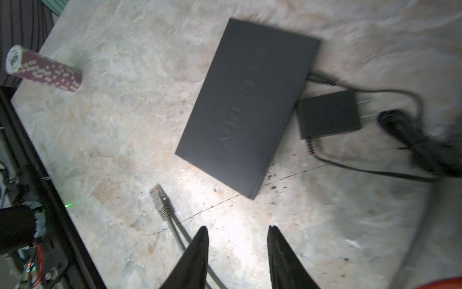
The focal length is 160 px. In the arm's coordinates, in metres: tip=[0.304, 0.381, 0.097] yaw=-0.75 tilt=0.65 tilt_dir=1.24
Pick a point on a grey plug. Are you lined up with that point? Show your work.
Grey plug: at (160, 202)
Going straight down, the gripper lands at: (259, 200)
Offset right in the image ≈ -0.128 m
Offset up in the image ≈ -0.008 m
Image right, in the arm's axes = (cos(yaw), sin(yaw)) = (cos(-0.75), sin(-0.75)) = (0.732, -0.682)
Image up, in the arm's axes = (-sin(yaw), cos(yaw)) = (0.682, 0.732)
Move = offset right × image right + offset up × image up = -0.128 × (0.732, -0.682) + (-0.008) × (0.682, 0.732) = (-0.099, 0.081) m
New position = tip + move = (0.304, 0.381) + (-0.099, 0.081) = (0.205, 0.462) m
Length of the move = √((-0.099)² + 0.081²) = 0.128 m
Lined up (within 0.02 m)? 0.128 ≥ 0.02, so no
